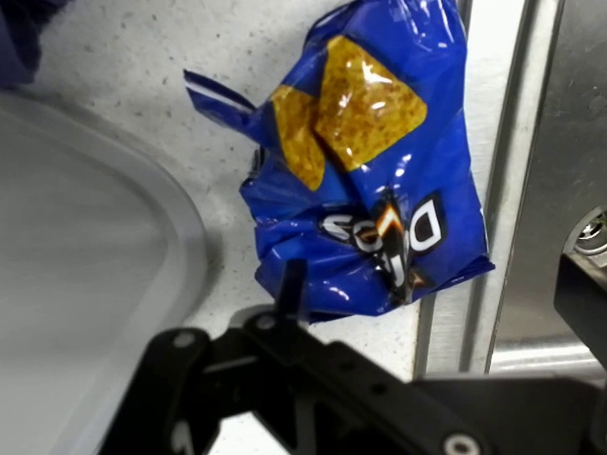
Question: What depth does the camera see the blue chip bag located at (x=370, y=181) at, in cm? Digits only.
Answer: 15.3

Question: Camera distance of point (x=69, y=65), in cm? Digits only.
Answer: 19.4

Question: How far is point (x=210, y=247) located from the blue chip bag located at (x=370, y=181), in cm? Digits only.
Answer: 10.9

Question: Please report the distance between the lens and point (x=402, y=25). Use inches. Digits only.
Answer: 5.7

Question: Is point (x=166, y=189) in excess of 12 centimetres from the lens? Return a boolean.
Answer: true

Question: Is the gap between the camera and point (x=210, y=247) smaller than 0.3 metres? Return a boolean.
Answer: true

